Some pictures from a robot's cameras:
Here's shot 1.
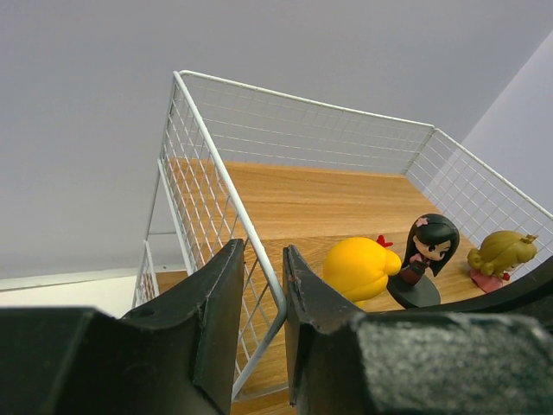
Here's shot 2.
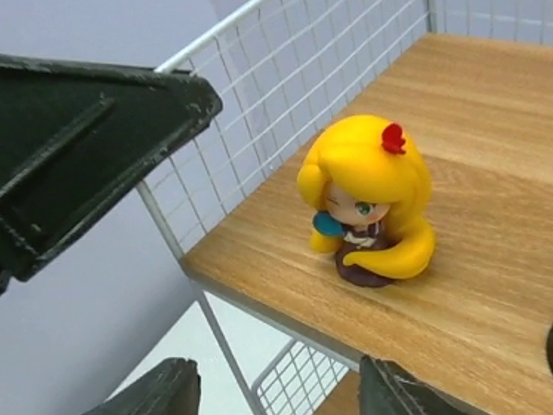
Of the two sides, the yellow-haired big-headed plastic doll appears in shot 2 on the right.
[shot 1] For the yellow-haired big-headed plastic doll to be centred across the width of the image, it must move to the left.
